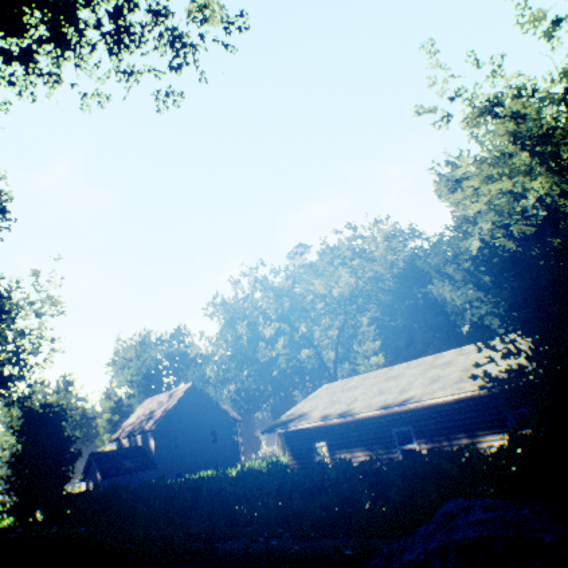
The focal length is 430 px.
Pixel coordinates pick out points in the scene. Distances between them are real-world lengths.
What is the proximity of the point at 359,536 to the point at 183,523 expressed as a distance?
10.5 m

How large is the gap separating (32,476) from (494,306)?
2449 centimetres

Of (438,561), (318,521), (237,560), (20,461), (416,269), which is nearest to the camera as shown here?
(438,561)

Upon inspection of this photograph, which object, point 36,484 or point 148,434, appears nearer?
point 36,484

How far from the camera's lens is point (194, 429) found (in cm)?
4827

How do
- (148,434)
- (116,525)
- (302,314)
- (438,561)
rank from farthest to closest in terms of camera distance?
(148,434), (302,314), (116,525), (438,561)

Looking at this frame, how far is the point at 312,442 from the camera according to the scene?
2399 centimetres

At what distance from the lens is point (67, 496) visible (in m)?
24.0

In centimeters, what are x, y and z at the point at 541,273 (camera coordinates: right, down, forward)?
(286, -14, 506)

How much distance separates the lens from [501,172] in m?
27.7

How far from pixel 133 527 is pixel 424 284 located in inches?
2403

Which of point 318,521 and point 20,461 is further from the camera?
point 20,461

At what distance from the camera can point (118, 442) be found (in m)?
50.1

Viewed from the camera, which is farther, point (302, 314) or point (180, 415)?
point (180, 415)

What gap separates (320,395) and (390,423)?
726 cm

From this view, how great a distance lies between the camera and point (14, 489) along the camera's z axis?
22392 mm

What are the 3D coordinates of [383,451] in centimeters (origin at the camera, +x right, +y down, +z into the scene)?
(451, 770, 2100)

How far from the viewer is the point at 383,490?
1038cm

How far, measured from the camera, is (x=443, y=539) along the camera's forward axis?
3.82 m

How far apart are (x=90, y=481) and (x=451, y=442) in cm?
3781

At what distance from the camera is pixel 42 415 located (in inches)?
955

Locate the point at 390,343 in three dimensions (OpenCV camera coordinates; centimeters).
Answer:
(1776, 980, 7579)

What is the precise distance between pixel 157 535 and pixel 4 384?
4864 cm
